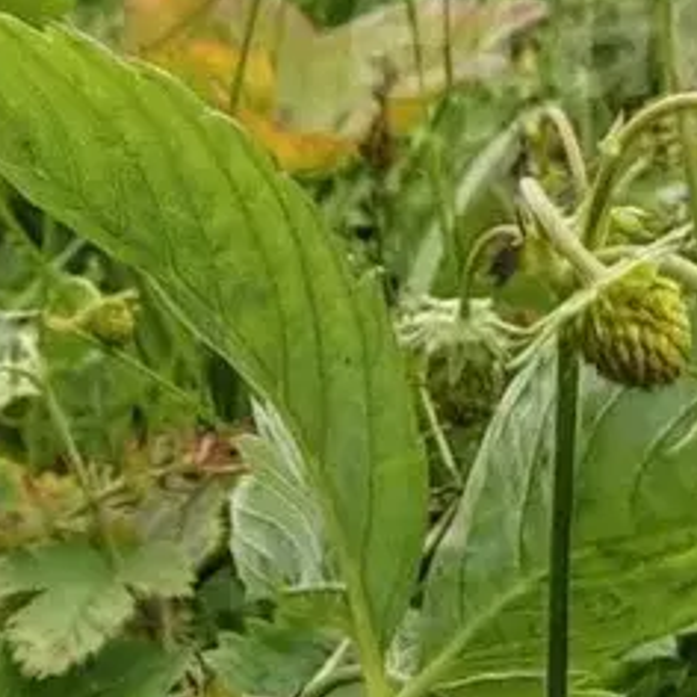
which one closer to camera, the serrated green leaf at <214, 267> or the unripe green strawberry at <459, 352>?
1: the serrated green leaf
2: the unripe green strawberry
1
